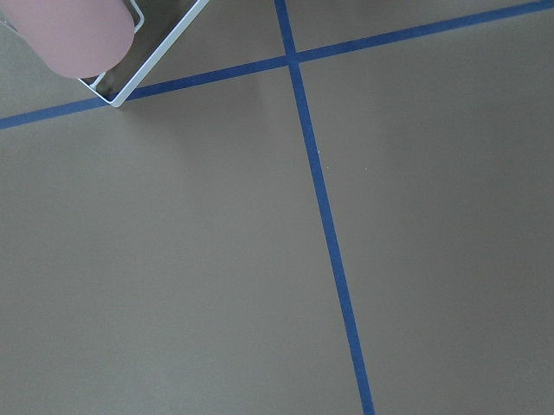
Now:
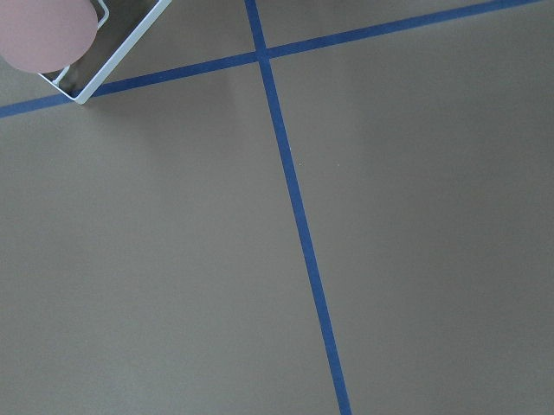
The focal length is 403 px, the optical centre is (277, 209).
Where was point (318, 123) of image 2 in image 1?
[346, 126]
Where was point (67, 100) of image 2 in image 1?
[103, 104]
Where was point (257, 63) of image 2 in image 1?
[287, 67]
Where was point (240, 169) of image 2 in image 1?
[268, 172]
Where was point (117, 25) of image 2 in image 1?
[152, 30]
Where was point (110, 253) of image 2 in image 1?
[142, 252]
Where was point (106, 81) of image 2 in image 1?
[140, 85]
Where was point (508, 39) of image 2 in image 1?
[542, 42]
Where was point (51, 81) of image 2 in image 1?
[89, 85]
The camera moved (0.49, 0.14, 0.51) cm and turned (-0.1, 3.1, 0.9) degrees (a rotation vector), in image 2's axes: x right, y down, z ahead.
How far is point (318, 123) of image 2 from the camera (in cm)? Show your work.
In image 1: (346, 126)
Lens distortion: small
Corrected for the turn = (346, 126) rotated by (0.1, -3.1, -0.9) degrees = (322, 125)
Disparity in x = 322 − 318 = 4 px, too small to triangulate
Estimated depth ≈ 37.1 cm
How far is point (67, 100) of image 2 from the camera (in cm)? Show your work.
In image 1: (103, 104)
Lens distortion: small
Corrected for the turn = (103, 104) rotated by (0.1, -3.1, -0.9) degrees = (75, 104)
Disparity in x = 75 − 67 = 8 px, too small to triangulate
Estimated depth ≈ 36.2 cm
